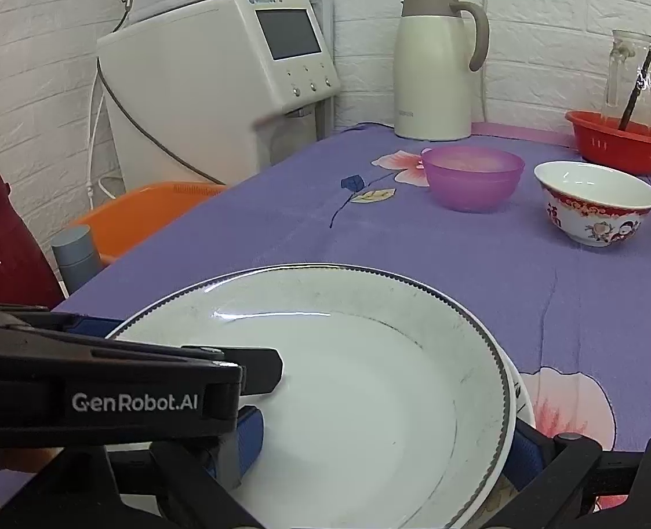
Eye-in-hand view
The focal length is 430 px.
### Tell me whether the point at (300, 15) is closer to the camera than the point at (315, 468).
no

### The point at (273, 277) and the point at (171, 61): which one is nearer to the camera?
The point at (273, 277), it seems.

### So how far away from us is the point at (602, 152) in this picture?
The point at (602, 152) sits about 493 millimeters away.

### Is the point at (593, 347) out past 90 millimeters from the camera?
yes

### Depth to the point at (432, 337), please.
Somewhere near 158 millimeters.

